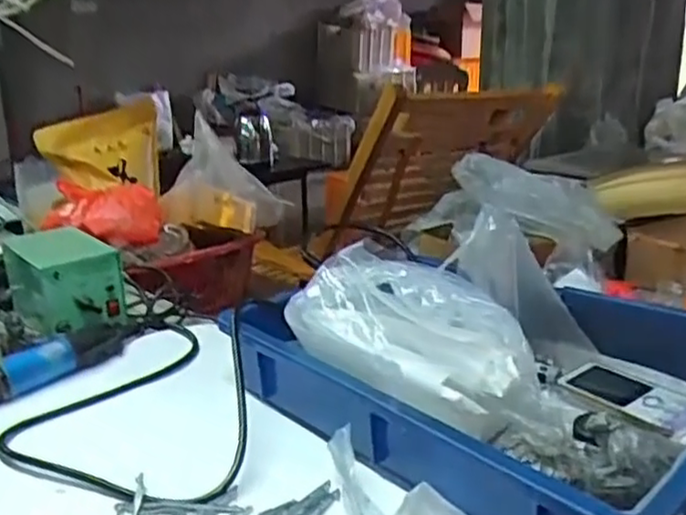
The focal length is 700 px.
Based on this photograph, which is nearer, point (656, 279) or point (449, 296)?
point (449, 296)

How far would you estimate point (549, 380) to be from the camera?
645mm

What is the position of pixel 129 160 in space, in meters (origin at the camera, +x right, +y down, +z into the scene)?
(-0.429, -0.195, 1.402)

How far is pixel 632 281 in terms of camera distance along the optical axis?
954 millimetres

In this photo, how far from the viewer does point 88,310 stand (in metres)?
0.847

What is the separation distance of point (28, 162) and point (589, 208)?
1.106 metres

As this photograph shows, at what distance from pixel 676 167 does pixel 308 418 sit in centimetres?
56.9

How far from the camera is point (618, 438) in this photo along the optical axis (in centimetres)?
46.4

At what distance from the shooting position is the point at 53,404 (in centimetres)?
72.8

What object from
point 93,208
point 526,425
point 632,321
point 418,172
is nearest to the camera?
point 526,425

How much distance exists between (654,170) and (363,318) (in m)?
0.508

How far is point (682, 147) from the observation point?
165.6 centimetres

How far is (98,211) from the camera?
1145 millimetres

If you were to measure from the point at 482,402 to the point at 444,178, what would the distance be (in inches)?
47.83

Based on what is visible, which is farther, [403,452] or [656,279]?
[656,279]

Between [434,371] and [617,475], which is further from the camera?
[434,371]

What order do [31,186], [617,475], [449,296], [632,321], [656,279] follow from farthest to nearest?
1. [31,186]
2. [656,279]
3. [632,321]
4. [449,296]
5. [617,475]

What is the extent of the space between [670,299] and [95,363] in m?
0.742

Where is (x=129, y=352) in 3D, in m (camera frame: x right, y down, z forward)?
(-0.245, 0.109, 0.804)

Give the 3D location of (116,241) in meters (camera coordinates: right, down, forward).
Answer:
(-0.376, -0.026, 1.159)

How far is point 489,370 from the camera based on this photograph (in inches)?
22.20

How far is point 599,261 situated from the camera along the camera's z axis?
95.0 cm

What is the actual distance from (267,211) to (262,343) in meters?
0.758
